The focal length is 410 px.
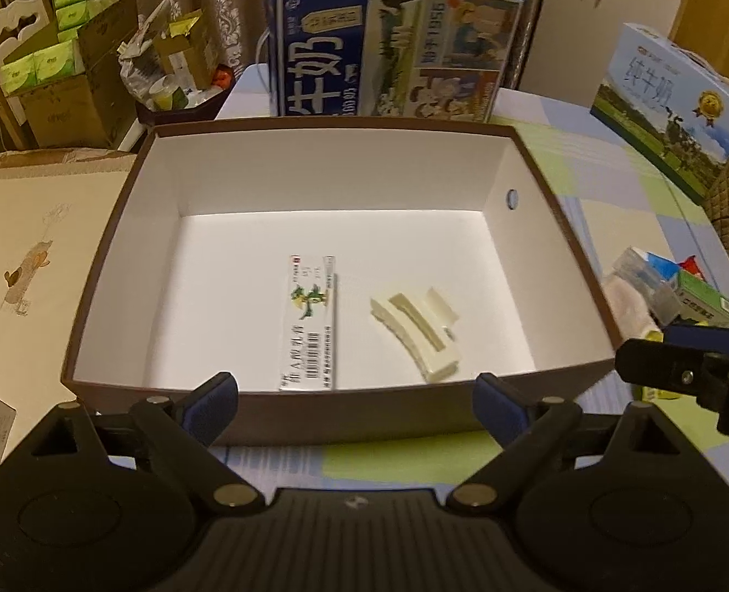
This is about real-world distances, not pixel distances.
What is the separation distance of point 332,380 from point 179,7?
1660mm

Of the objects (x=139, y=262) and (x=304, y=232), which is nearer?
(x=139, y=262)

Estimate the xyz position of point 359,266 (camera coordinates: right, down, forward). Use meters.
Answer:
(-0.005, -0.028, 0.393)

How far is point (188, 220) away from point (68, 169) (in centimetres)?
79.9

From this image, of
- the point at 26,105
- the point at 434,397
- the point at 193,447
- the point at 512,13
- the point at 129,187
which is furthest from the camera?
the point at 26,105

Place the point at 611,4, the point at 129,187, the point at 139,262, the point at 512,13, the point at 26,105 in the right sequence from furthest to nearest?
the point at 26,105 → the point at 611,4 → the point at 512,13 → the point at 139,262 → the point at 129,187

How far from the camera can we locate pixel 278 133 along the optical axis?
13.38 inches

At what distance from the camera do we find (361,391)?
199mm

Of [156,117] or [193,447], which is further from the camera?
[156,117]

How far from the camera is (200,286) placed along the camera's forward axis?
364mm

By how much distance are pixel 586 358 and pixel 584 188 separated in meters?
0.342

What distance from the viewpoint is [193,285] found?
364mm

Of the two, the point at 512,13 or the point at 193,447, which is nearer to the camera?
the point at 193,447

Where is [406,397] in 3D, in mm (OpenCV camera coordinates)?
(23, 54, 213)

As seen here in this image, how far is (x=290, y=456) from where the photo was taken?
0.940ft

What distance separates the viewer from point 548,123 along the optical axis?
1.951 feet

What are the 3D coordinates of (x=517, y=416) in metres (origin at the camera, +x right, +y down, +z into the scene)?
(0.044, 0.035, 0.109)

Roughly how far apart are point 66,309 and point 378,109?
26.23 inches

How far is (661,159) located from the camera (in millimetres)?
549

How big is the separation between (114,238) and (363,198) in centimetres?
25.1

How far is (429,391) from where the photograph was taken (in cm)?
20.7

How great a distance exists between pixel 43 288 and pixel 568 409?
2.982 ft

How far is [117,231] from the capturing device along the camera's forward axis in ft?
0.846
